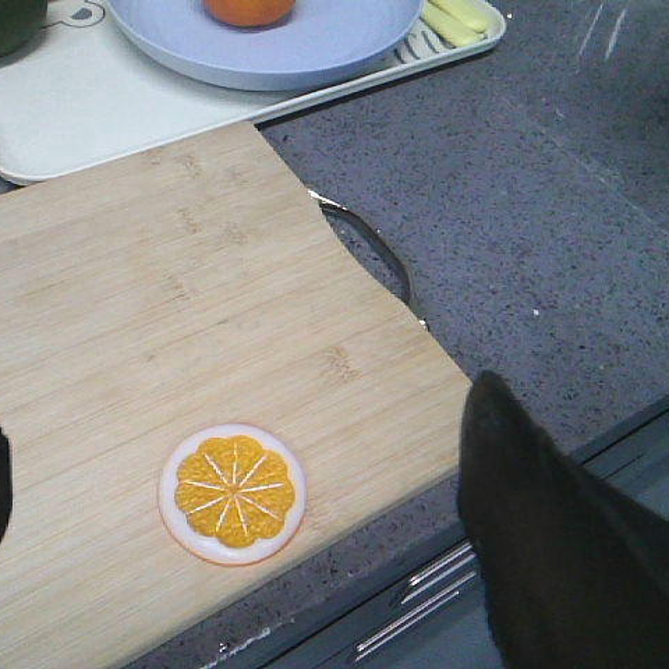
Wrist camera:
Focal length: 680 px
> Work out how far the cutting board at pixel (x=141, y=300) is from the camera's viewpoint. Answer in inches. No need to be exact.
I'd estimate 13 inches.
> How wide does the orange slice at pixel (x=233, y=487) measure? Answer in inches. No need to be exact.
I'd say 2 inches.
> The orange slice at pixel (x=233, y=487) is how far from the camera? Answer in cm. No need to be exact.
The depth is 27 centimeters.
